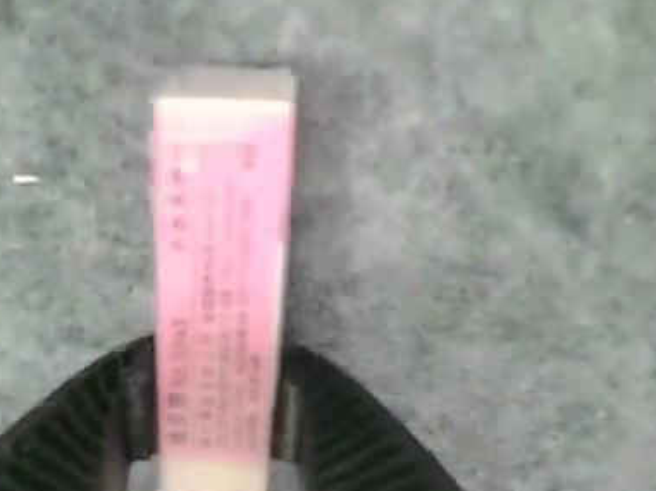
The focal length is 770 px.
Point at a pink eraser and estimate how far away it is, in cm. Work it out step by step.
Location: (221, 293)
Edge pixels: (156, 281), (285, 286)
Size in the image = sqrt((285 - 156)**2 + (286 - 281)**2) = 129 px
Physical size ~ 1.7 cm
Depth = focal length * physical size / size in the image = 770 * 1.7 / 129 = 10.1 cm
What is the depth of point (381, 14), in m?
0.10
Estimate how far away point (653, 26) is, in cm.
9.8
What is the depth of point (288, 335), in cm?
11.8
